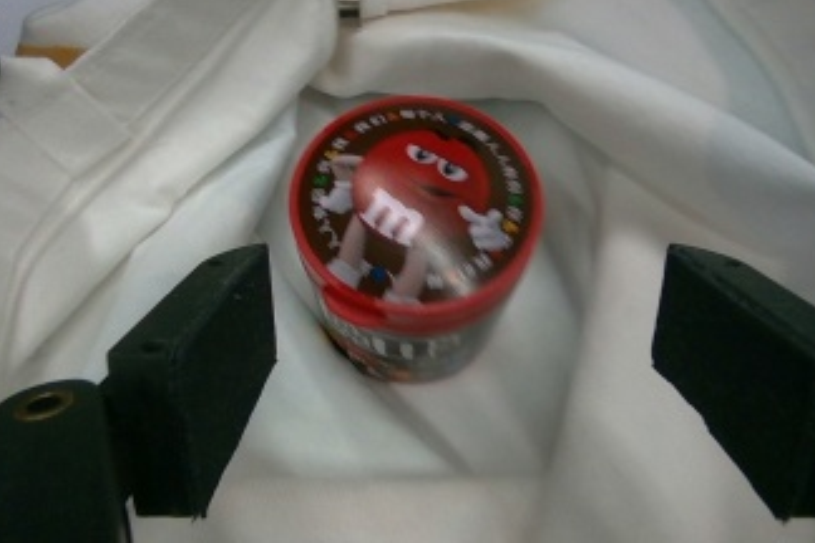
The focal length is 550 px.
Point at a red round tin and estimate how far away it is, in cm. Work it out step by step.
Location: (413, 184)
Edges: (295, 169), (509, 291)
Size in pixels = √((509 − 295)² + (291 − 169)²) = 246 px
Actual size ≈ 6.1 cm
Distance = focal length × actual size ÷ size in pixels = 550 × 6.1 ÷ 246 = 13.6 cm
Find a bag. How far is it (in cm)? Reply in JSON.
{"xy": [680, 64], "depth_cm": 17.8}
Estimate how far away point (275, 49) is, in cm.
19.6
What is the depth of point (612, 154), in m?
0.170
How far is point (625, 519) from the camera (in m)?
0.144
